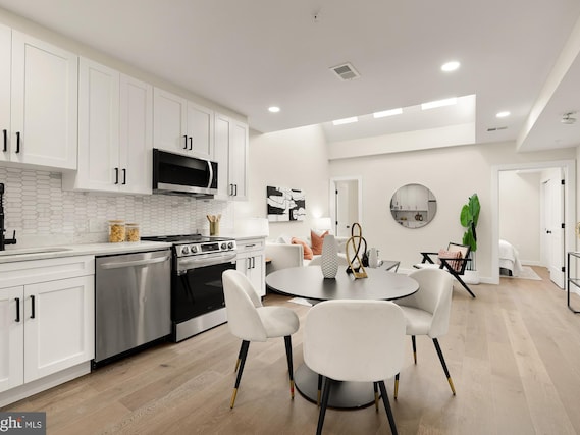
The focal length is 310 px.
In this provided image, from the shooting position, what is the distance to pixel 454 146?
588 cm

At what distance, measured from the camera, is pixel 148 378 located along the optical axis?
2333mm

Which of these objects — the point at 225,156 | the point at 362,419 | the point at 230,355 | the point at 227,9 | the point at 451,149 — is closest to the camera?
the point at 362,419

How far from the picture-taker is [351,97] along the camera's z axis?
3550 mm

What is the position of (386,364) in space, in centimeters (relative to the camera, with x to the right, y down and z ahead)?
(47, 70, 145)

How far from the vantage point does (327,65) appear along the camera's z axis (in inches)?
112

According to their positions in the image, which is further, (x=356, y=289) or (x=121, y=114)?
(x=121, y=114)

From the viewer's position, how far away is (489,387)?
6.90 ft

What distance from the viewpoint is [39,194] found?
256 cm

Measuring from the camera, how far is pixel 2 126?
2166mm

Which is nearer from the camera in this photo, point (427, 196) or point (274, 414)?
point (274, 414)

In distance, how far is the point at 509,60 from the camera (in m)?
2.66

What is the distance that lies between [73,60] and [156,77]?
2.65 feet

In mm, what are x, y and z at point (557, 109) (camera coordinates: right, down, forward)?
(2836, -1146, 3137)

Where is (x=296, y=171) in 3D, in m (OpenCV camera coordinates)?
(0.13, -0.91, 6.10)

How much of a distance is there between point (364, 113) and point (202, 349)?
337 cm

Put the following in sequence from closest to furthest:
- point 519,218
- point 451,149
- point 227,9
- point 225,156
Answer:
point 227,9 → point 225,156 → point 451,149 → point 519,218

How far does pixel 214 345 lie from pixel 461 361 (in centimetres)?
217

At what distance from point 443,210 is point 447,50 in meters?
4.15

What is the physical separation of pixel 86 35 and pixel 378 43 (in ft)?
7.72

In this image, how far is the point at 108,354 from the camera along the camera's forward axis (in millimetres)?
2473

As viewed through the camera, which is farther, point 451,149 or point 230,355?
point 451,149

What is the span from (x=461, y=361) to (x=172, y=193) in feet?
10.3
